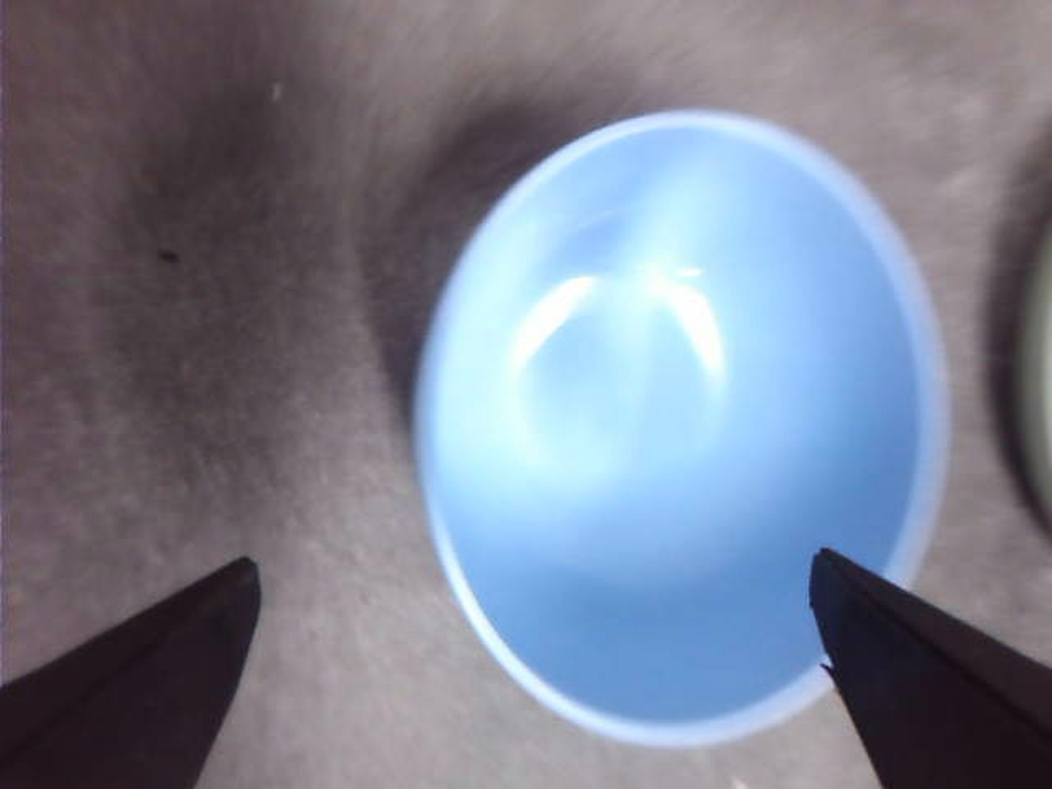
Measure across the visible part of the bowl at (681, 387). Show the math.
Actual size ≈ 13.9 cm
Edge pixels: (612, 125), (754, 730)
Size in pixels = √((754 - 612)² + (730 - 125)²) = 621 px
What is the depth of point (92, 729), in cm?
8.4
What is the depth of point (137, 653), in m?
0.09
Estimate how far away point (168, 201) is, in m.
0.17
